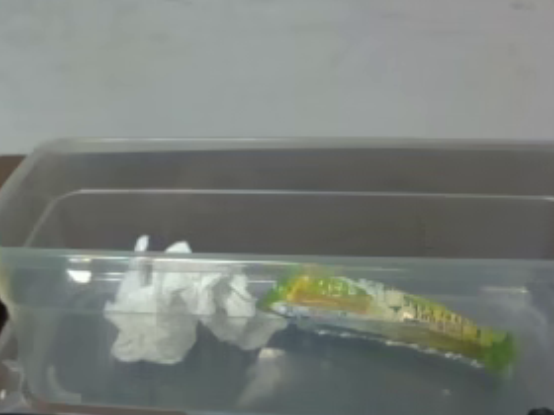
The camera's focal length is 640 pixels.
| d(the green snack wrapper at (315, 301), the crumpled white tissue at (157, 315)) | 0.071 metres. |
